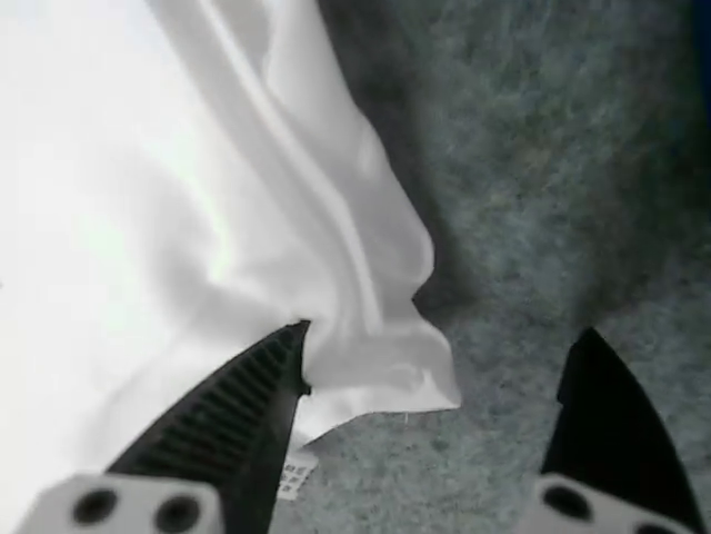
Depth of the spot at x=252, y=66 from the viewer? Give it in millimetres.
Approximately 87mm.
Depth of the spot at x=21, y=243 from the viewer? Give it in millimetres.
Approximately 112mm.
Depth of the spot at x=211, y=333 from the viewer? Give it in millimetres.
Approximately 118mm.
Depth of the spot at x=428, y=125 from the viewer? Give it in millimetres.
Approximately 95mm.
Depth of the spot at x=182, y=374 from the viewer? Give it in millimetres.
Approximately 125mm.
Depth of the spot at x=167, y=122 from the viewer? Give it in millimetres.
Approximately 94mm.
Depth reading at the spot at x=244, y=399? Give it in millimetres.
Approximately 99mm.
